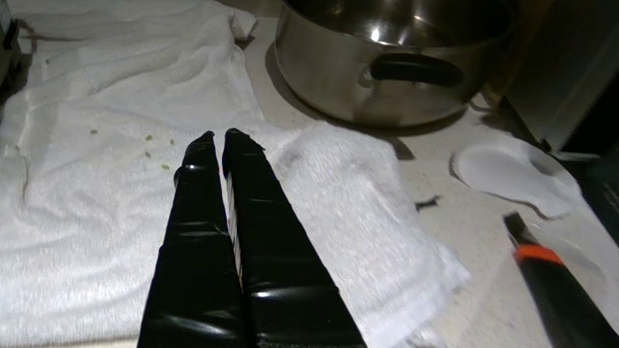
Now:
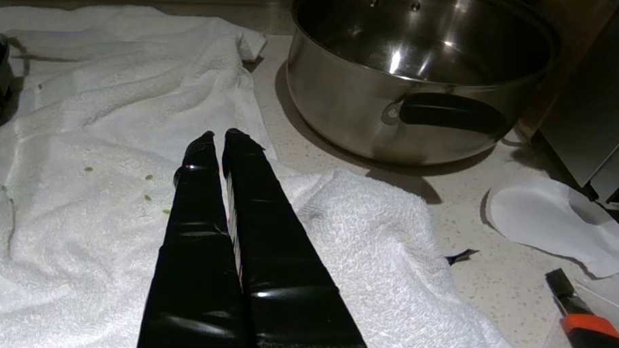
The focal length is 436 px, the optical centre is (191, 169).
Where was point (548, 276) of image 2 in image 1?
[506, 219]
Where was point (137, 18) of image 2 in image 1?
[136, 1]
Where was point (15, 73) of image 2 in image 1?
[23, 51]
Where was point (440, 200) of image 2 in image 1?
[412, 156]
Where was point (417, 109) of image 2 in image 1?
[385, 65]
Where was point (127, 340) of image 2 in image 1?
[132, 269]
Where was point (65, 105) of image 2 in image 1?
[71, 77]
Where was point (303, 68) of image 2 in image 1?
[289, 42]
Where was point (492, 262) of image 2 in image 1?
[457, 207]
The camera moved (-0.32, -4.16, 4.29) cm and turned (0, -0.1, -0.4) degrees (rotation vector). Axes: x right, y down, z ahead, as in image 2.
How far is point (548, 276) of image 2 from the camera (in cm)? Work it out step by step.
In image 1: (506, 219)
Lens distortion: small
With the camera's turn undone = (506, 219) rotated by (0, 0.1, 0.4) degrees = (507, 221)
Disparity in y = 221 - 276 = -55 px
Pixels from centre = 221 - 169 = 52 px
Depth = (focal length × move down - pixels from centre × move ahead) / disparity = (436 × (-4.16) - 52 × 4.29) / (-55) = (-1813.76 - 223.08) / (-55) = -2036.84 / (-55) = 37.0 cm
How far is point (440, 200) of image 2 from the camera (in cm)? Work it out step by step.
In image 1: (412, 156)
Lens distortion: small
With the camera's turn undone = (412, 156) rotated by (0, 0.1, 0.4) degrees = (413, 158)
Disparity in y = 158 - 200 = -42 px
Pixels from centre = 158 - 169 = -11 px
Depth = (focal length × move down - pixels from centre × move ahead) / disparity = (436 × (-4.16) - (-11) × 4.29) / (-42) = (-1813.76 - (-47.19)) / (-42) = -1766.57 / (-42) = 42.1 cm
